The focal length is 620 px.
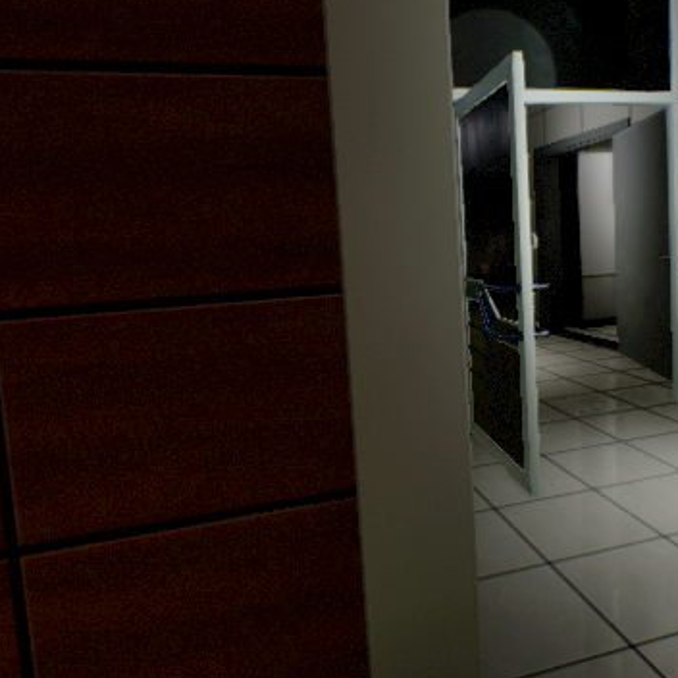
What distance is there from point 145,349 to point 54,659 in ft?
2.30

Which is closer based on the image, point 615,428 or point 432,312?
point 432,312

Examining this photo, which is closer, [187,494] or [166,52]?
[166,52]

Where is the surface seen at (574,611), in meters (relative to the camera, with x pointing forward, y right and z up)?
(1.94, 0.76, -0.87)

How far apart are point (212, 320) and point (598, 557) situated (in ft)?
5.56

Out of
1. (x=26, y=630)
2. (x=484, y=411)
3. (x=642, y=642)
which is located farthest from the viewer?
(x=484, y=411)

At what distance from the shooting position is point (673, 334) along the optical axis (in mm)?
3879

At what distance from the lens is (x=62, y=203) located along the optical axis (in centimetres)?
136

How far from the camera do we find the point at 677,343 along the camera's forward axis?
12.6 ft

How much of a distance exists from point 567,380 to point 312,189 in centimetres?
395

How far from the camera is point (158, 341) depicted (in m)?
1.43

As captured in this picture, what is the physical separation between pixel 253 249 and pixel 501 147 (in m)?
1.77

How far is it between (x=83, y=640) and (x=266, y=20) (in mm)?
1426

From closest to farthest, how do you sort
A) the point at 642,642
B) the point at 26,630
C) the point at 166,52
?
the point at 166,52, the point at 26,630, the point at 642,642

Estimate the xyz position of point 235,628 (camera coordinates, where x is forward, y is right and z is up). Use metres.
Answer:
(1.55, -0.23, -0.67)

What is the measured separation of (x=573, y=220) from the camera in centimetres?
711

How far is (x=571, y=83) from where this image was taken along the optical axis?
351 centimetres

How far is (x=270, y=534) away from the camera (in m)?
1.53

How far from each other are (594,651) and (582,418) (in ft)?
7.42

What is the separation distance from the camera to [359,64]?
1.38 meters

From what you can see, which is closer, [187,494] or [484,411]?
[187,494]

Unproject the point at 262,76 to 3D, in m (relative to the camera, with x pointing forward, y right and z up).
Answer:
(1.38, -0.16, 0.59)

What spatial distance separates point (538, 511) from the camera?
104 inches
